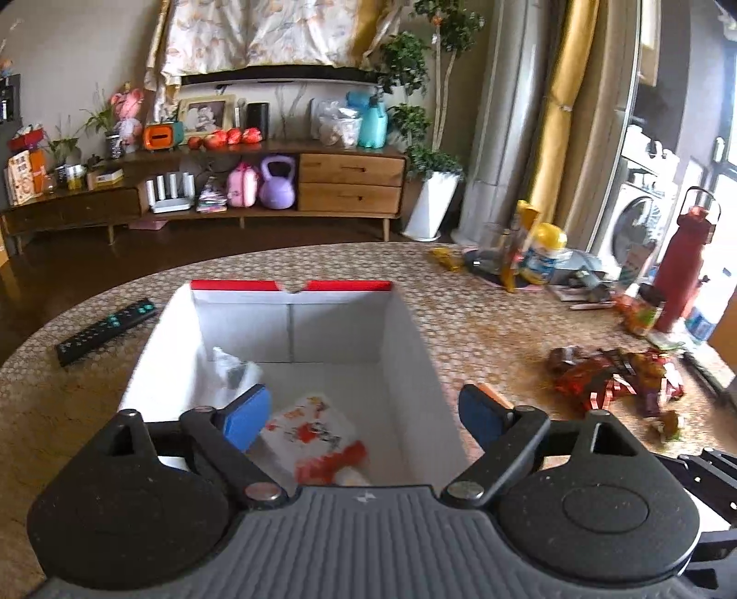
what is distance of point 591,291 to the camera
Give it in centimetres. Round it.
57
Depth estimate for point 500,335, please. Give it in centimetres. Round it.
46
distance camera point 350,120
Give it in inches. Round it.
56
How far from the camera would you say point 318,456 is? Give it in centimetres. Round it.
25
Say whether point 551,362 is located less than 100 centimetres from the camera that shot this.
yes
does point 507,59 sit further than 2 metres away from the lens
no
